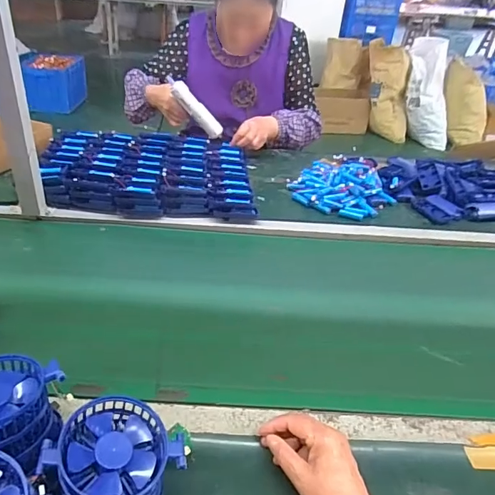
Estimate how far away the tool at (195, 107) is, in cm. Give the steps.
Opposite edges: (167, 76), (220, 137)
Physical size across the view: about 20.7 cm
Size in the image = sqrt((220 - 167)^2 + (137 - 76)^2) = 81 px
Focal length: about 420 px
Distance from the camera = focal length * physical size / size in the image = 420 * 20.7 / 81 = 107.3 cm
